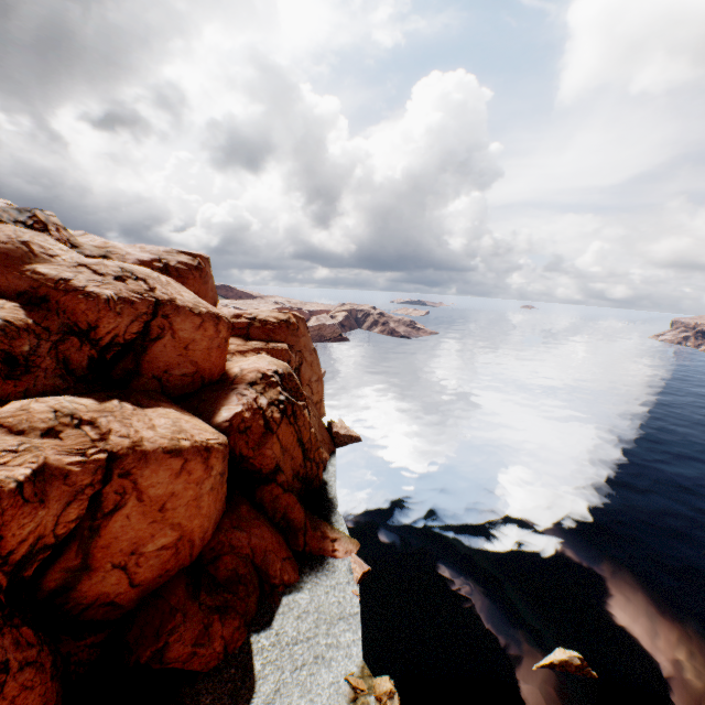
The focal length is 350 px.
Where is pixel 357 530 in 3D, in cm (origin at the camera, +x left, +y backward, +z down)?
(-53, -3781, 1908)

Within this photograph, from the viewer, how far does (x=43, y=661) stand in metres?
18.3

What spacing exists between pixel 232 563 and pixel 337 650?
972 cm

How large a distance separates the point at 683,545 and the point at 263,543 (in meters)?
44.2

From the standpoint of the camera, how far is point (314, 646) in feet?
82.0

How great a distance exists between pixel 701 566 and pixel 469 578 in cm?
2425

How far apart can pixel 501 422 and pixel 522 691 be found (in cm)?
4866

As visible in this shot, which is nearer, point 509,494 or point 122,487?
point 122,487

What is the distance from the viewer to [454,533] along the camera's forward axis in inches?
1499

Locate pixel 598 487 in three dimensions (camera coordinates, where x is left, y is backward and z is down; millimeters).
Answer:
(-33634, -48156, 18435)

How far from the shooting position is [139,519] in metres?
23.2

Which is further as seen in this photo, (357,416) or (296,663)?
(357,416)

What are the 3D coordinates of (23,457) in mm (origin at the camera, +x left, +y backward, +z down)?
(17898, -19188, 5726)

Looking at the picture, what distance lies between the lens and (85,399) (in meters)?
24.1

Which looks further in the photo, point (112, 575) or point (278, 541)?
point (278, 541)

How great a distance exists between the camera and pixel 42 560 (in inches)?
749

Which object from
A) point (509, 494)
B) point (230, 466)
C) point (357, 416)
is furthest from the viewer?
point (357, 416)

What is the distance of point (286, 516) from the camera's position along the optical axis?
33531 mm

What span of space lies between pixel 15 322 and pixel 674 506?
70737mm

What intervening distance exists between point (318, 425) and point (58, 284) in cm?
3593

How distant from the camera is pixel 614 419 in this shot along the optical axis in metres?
72.9

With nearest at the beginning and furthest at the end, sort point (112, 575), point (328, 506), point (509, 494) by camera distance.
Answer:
point (112, 575) → point (328, 506) → point (509, 494)

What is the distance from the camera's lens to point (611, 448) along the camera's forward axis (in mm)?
59625
